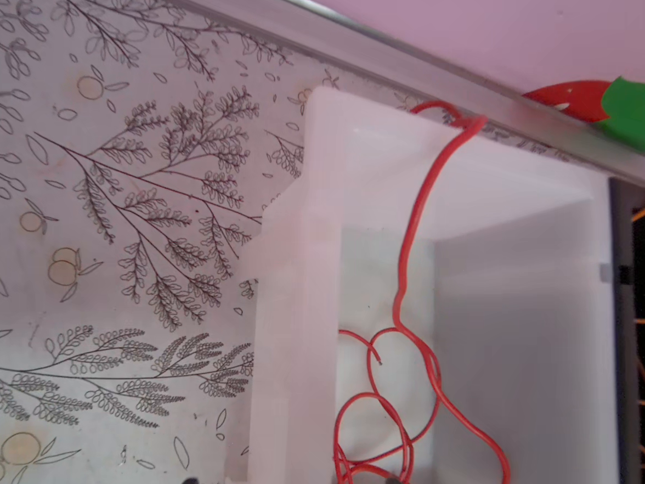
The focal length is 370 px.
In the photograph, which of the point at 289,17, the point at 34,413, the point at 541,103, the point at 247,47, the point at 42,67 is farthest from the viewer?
the point at 541,103

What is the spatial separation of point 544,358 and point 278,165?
136 millimetres

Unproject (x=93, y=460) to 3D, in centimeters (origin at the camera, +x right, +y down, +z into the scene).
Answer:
(-8.7, 7.7, 12.4)

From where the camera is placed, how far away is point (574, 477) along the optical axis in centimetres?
12.9

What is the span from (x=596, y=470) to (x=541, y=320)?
51 millimetres

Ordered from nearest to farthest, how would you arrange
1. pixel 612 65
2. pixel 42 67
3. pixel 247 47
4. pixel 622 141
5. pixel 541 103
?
pixel 42 67 → pixel 247 47 → pixel 612 65 → pixel 541 103 → pixel 622 141

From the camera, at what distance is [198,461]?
140mm

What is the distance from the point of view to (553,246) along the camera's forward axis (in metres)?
0.15

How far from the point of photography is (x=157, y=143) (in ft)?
0.51

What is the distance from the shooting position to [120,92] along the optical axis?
15.2cm

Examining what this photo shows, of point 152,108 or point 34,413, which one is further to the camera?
point 152,108

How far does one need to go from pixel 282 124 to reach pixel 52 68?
0.10m

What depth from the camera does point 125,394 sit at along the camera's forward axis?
5.24 inches

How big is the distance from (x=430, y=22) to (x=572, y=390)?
0.20m

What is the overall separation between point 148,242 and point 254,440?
0.290ft

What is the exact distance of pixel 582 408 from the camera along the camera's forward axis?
132 mm

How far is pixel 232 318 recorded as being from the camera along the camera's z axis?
0.513 feet

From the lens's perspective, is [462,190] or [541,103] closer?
[462,190]

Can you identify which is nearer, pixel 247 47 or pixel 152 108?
pixel 152 108

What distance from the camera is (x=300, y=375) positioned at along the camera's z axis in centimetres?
8.5

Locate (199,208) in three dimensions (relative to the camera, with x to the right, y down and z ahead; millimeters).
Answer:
(-54, -13, 159)

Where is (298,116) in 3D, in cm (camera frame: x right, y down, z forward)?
(-1.3, -5.6, 18.7)

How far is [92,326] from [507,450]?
0.576ft
